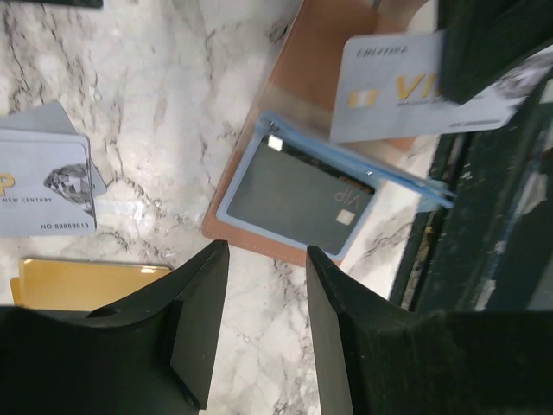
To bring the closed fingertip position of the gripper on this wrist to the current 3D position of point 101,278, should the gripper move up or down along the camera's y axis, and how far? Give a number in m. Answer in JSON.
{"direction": "down", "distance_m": 0.024}

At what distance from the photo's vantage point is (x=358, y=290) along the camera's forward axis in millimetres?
92

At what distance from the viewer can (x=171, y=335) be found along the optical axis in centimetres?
7.1

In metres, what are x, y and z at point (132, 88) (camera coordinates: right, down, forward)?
(-0.078, -0.065, 0.178)

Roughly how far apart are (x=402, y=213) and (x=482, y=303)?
0.13m

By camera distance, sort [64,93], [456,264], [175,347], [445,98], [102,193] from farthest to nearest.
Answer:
[456,264] → [102,193] → [64,93] → [445,98] → [175,347]

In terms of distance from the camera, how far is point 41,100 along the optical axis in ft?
0.56

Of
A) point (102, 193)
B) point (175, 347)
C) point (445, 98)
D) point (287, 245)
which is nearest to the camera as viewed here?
point (175, 347)

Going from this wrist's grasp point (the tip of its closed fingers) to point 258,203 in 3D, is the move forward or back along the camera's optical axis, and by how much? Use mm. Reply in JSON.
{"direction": "forward", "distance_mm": 57}

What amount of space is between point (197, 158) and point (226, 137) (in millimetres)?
22

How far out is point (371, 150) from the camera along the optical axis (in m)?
0.22

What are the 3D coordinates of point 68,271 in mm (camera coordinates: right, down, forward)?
(-129, 37, 205)

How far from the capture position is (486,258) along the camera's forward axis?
286 millimetres

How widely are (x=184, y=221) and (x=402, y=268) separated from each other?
0.622ft

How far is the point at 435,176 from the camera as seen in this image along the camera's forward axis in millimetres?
264

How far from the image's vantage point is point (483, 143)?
9.65 inches

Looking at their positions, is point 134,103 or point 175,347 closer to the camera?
point 175,347

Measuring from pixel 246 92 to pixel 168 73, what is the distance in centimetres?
4.3

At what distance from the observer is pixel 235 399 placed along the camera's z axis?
28.1 cm

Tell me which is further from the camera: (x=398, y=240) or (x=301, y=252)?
(x=398, y=240)

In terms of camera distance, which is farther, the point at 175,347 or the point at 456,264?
the point at 456,264

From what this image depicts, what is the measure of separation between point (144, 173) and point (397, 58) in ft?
0.48

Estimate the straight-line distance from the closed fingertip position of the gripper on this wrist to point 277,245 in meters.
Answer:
0.08

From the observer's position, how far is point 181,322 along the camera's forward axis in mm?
79

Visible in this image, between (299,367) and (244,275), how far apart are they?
0.352ft

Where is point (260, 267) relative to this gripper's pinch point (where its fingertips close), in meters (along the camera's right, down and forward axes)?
(-0.007, 0.021, 0.089)

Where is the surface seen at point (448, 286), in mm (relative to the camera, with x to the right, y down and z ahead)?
(146, 65, 291)
